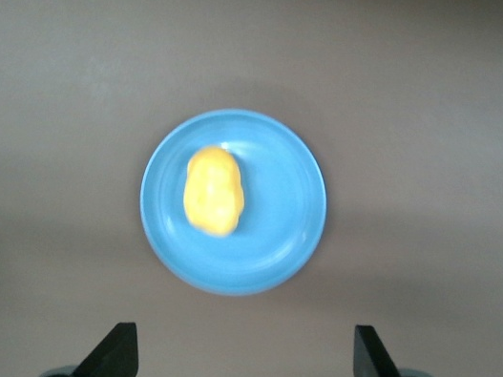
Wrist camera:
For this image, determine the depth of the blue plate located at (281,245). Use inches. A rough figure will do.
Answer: 16 in
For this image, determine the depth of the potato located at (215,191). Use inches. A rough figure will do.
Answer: 14 in
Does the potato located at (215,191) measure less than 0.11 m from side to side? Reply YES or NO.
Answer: YES
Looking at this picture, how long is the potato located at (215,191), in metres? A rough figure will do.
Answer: 0.09 m
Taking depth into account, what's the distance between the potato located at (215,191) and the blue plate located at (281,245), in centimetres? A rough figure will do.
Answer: 10 cm
